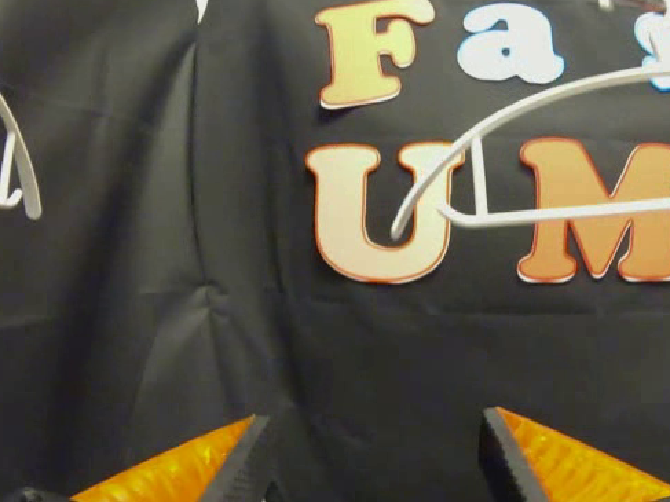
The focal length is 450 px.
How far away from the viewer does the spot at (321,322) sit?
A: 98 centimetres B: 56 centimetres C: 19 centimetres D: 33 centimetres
A: 98 centimetres
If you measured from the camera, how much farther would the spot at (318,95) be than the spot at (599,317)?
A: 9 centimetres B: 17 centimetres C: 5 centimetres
B: 17 centimetres
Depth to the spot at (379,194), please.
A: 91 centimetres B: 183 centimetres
A: 91 centimetres
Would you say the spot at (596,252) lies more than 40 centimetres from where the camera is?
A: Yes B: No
A: Yes
